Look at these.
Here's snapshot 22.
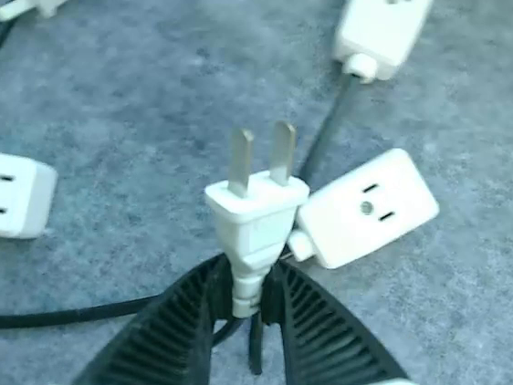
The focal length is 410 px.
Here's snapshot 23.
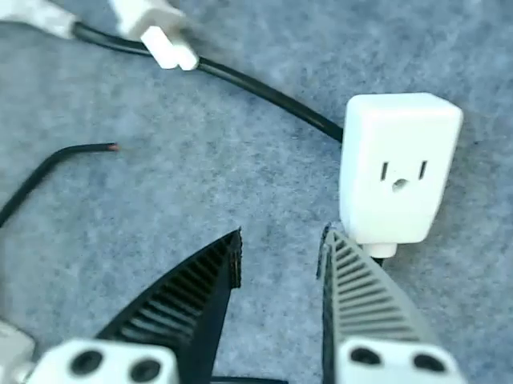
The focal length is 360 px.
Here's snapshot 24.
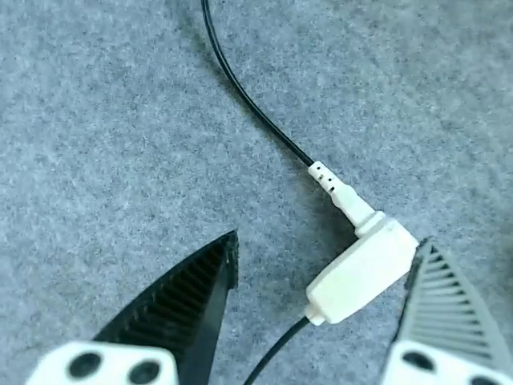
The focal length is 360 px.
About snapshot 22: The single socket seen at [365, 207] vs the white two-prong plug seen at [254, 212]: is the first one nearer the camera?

No.

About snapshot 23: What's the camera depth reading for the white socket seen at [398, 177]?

0.114 m.

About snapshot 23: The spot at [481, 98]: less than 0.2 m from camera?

Yes.

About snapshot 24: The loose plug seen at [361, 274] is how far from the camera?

0.140 m.

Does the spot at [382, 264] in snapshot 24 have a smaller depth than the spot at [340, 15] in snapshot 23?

No.

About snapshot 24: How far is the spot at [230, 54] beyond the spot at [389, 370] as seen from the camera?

0.098 m.

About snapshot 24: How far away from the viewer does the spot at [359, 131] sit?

0.164 m.

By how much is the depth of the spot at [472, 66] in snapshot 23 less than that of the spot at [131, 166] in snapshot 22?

0.051 m.

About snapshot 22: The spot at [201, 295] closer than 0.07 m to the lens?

No.

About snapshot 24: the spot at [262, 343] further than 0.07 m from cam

Yes.

